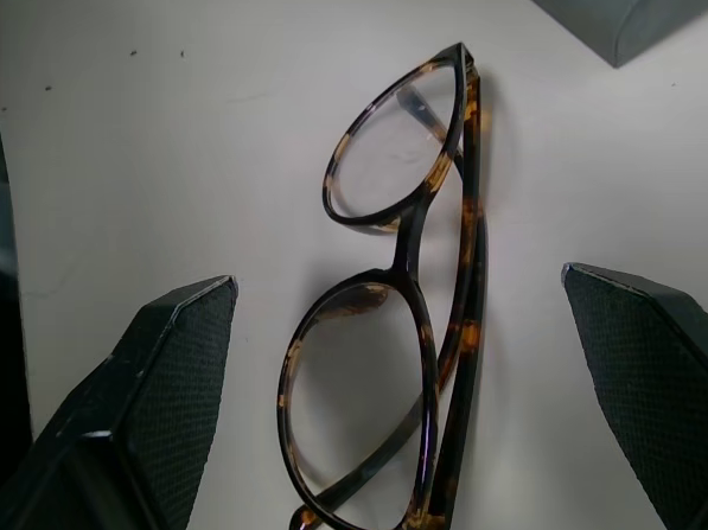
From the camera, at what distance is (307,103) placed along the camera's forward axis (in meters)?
0.164

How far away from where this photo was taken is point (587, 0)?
0.426 ft

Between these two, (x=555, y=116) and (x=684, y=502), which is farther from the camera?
(x=555, y=116)

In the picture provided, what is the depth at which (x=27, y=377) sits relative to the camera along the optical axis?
0.475 ft

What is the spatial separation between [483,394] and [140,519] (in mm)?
78

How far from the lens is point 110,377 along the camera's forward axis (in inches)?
2.43

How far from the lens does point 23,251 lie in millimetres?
165

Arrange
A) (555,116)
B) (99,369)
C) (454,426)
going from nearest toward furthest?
(99,369) < (454,426) < (555,116)

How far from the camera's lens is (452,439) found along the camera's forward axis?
4.06 inches

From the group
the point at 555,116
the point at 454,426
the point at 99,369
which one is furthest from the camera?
the point at 555,116

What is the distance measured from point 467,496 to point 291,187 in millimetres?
101

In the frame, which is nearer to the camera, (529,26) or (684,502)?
(684,502)

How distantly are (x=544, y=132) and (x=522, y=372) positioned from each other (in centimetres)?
7.1

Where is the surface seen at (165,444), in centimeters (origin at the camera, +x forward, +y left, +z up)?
(6.6, 2.7, -2.6)

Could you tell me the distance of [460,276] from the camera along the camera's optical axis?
11.8cm

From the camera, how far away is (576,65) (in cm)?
14.3

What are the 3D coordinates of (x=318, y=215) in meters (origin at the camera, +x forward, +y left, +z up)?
(0.145, 0.011, 0.015)

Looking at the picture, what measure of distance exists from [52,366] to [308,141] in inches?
4.30

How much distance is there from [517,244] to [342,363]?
0.057 metres

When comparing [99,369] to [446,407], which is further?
[446,407]

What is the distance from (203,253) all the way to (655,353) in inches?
4.85

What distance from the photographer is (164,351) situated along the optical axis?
0.067 metres

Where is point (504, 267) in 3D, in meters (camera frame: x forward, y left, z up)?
(0.123, -0.040, -0.001)
